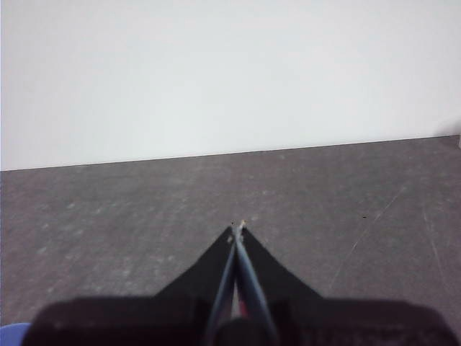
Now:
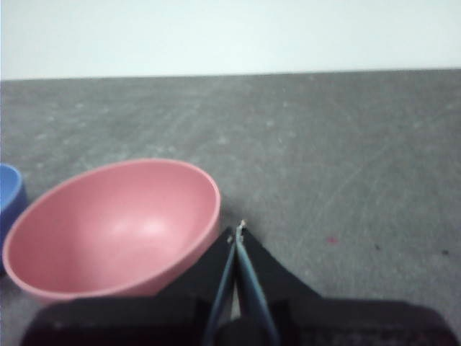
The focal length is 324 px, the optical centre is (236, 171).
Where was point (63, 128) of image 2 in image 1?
[61, 238]
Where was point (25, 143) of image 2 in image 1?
[27, 260]
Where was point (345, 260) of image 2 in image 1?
out of view
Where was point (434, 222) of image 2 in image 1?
hidden
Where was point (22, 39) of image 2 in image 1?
[2, 135]
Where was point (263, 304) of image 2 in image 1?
on the gripper
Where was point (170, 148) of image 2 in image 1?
[169, 257]
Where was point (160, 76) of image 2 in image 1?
[143, 159]
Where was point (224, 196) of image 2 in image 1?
hidden
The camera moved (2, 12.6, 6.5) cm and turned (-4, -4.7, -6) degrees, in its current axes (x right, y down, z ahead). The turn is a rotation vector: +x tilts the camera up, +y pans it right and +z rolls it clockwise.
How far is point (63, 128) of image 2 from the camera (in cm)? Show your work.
Match in image 1: (61, 238)
Lens distortion: small
Without the rotation = (61, 238) rotated by (4, 4.7, 6) degrees = (91, 196)
Shift in y = 196 - 128 = 68 px
Pixels from centre = 196 - 171 = 25 px
Depth = (focal length * move down - pixels from centre * move ahead) / shift = (324 * 12.6 - 25 * 6.5) / 68 = (4082.4 - 162.5) / 68 = 3919.9 / 68 = 57.6 cm
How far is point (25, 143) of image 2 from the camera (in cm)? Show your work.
Match in image 1: (27, 260)
Lens distortion: small
Without the rotation = (27, 260) rotated by (4, 4.7, 6) degrees = (59, 213)
Shift in y = 213 - 143 = 70 px
Pixels from centre = 213 - 171 = 42 px
Depth = (focal length * move down - pixels from centre * move ahead) / shift = (324 * 12.6 - 42 * 6.5) / 70 = (4082.4 - 273) / 70 = 3809.4 / 70 = 54.4 cm
